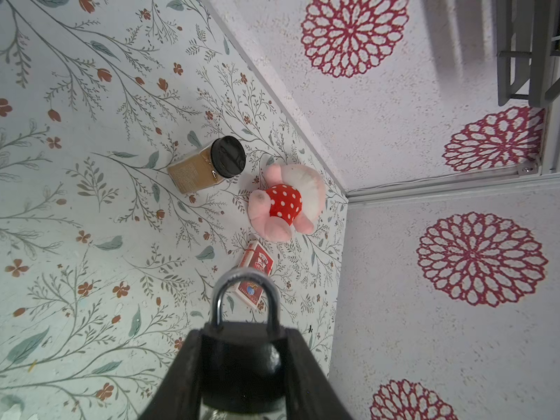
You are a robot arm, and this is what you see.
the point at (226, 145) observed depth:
253 millimeters
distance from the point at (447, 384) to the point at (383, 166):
479 millimeters
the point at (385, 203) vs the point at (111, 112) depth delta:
536 millimeters
